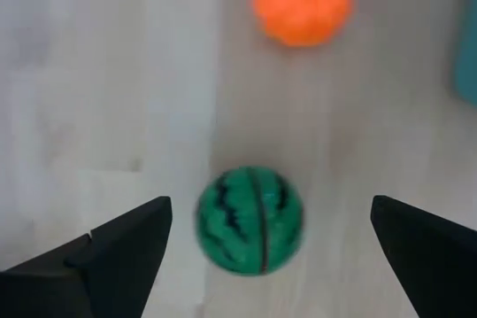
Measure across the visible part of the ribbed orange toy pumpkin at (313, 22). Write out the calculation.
Physical size ≈ 4.2 cm
Edge pixels: (261, 22), (344, 22)
Apparent size = 344 − 261 = 83 px
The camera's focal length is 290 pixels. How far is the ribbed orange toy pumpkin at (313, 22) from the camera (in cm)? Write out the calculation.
Depth = focal length × physical size / apparent size = 290 × 4.2 / 83 = 14.7 cm
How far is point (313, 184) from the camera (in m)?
0.192
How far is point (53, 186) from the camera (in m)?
0.204
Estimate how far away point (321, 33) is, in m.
0.145
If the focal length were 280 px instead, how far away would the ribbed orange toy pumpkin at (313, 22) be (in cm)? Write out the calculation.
Depth = focal length × physical size / apparent size = 280 × 4.2 / 83 = 14.2 cm
